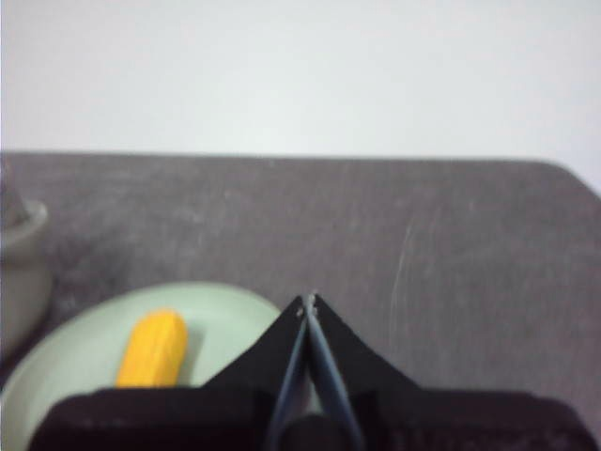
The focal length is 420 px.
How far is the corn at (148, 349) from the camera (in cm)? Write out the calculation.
True size ~ 4.0 cm
Endpoints: (129, 343), (182, 360)
Apparent size = sqrt((182 - 129)**2 + (360 - 343)**2) = 56 px
Depth = focal length * true size / apparent size = 420 * 4.0 / 56 = 30.0 cm
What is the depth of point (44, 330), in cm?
37.9
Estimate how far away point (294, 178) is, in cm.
69.9
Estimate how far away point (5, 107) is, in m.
0.836
